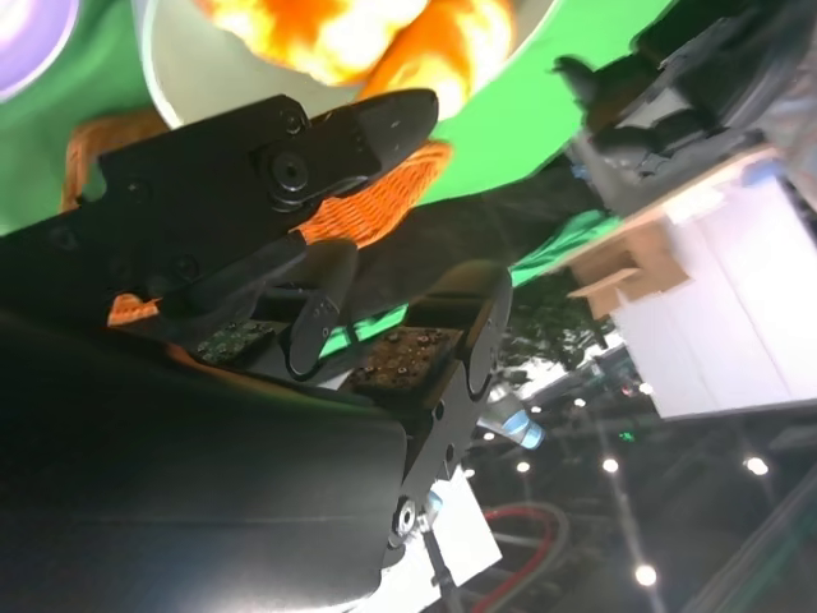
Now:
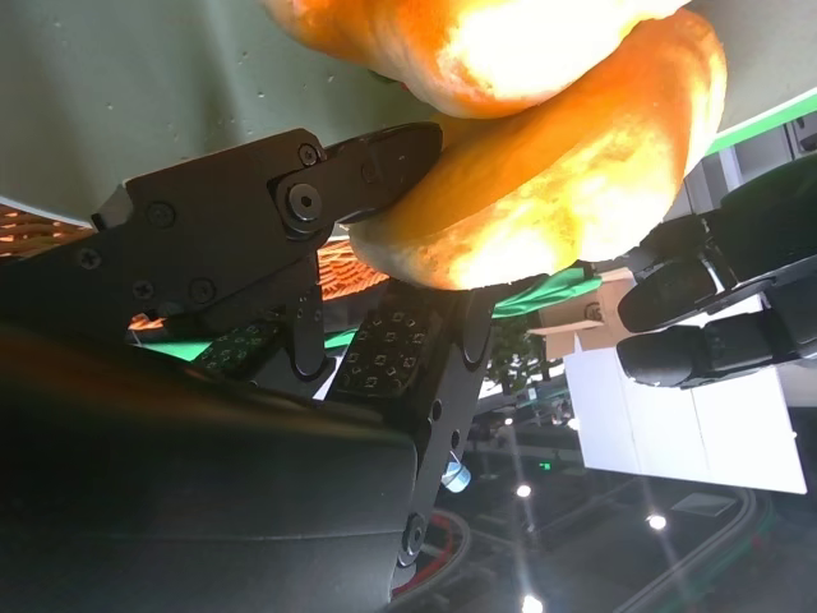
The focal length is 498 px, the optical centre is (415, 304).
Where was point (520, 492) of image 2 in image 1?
[606, 467]
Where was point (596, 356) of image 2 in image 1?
[645, 306]
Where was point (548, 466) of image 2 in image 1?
[628, 436]
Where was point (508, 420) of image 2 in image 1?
[578, 401]
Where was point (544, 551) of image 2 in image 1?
[644, 519]
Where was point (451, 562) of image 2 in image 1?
[554, 550]
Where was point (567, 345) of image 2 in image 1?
[611, 301]
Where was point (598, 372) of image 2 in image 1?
[651, 321]
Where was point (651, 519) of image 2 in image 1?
[749, 464]
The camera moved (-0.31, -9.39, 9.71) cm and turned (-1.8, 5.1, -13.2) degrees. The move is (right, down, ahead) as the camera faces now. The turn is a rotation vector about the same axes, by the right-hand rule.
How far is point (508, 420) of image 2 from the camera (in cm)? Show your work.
Same point in image 1: (578, 401)
Lens distortion: small
Corrected for the turn = (578, 401) rotated by (1.8, -5.1, 13.2) degrees = (506, 412)
Parallax in y = 412 − 420 = -8 px, too small to triangulate
Estimated depth ≈ 538.7 cm
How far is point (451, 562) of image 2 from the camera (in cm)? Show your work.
Same point in image 1: (554, 550)
Lens distortion: small
Corrected for the turn = (554, 550) rotated by (1.8, -5.1, 13.2) degrees = (450, 547)
Parallax in y = 547 − 562 = -15 px
Pixels from centre = 547 − 304 = 243 px
Depth = (focal length × move down − pixels from centre × move ahead) / parallax = (498 × (-9.39) − 243 × 9.71) / (-15) = (-4676.22 − 2359.53) / (-15) = -7035.75 / (-15) = 469.1 cm
